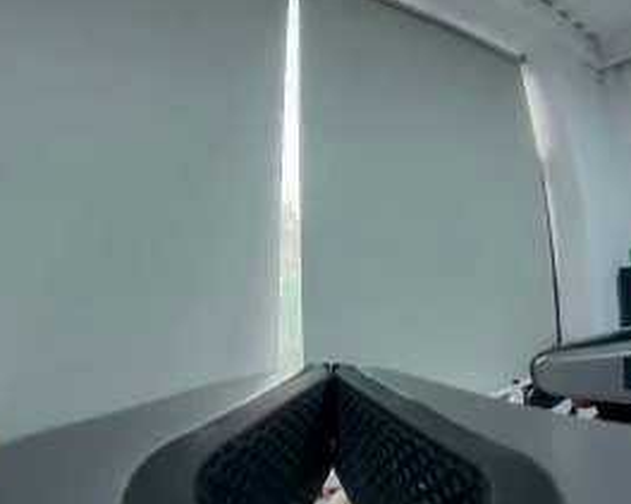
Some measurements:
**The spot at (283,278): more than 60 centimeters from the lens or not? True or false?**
True

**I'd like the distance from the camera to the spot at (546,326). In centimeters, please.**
Approx. 194.5 centimeters

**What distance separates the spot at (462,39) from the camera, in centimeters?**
Approx. 184.3 centimeters

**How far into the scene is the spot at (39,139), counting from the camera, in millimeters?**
Approx. 954 millimeters

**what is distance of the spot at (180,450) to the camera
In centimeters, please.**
Approx. 7.3 centimeters

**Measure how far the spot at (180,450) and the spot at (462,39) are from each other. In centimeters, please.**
Approx. 239.2 centimeters

